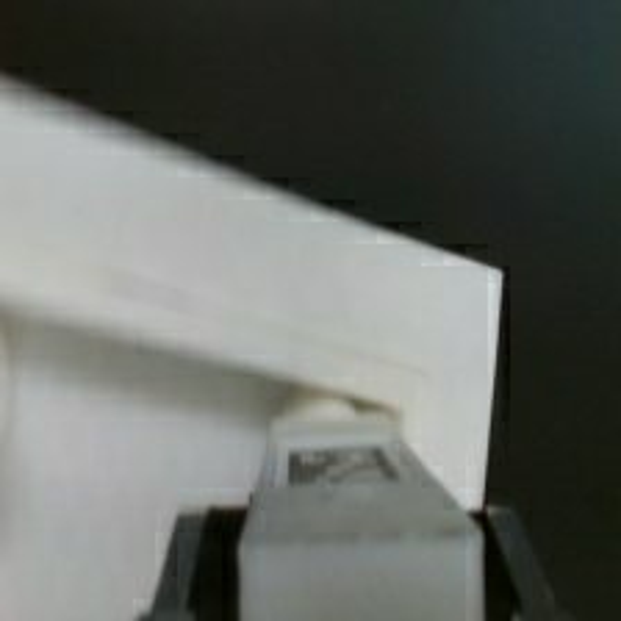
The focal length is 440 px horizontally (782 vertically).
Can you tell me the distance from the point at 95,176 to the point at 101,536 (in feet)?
0.220

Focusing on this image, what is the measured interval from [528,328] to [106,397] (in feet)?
0.480

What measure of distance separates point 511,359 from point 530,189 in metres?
0.035

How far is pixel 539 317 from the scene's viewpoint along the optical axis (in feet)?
0.533

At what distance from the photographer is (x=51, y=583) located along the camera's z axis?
138 mm

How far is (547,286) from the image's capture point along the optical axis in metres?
0.162

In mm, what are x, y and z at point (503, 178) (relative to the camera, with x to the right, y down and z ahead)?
(68, -26, 159)

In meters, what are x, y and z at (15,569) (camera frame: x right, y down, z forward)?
(-0.094, 0.046, 0.137)

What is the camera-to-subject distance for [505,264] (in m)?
0.160

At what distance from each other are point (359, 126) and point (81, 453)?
0.108 m

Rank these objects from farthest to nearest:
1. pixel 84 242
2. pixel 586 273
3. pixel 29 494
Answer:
pixel 586 273, pixel 29 494, pixel 84 242

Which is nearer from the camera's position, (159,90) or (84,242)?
(84,242)

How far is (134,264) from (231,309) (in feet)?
0.084

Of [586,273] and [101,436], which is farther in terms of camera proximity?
[586,273]

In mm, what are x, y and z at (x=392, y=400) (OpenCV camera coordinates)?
(22, 15, 126)

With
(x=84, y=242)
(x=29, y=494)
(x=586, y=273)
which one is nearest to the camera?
(x=84, y=242)

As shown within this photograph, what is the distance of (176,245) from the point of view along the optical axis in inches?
4.55

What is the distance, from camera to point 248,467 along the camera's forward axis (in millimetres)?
145

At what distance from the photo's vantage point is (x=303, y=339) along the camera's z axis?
0.121 m

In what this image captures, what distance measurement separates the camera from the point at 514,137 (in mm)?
159

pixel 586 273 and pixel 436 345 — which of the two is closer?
pixel 436 345

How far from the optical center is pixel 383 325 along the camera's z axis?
0.409 feet

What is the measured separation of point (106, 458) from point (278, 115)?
0.083 meters
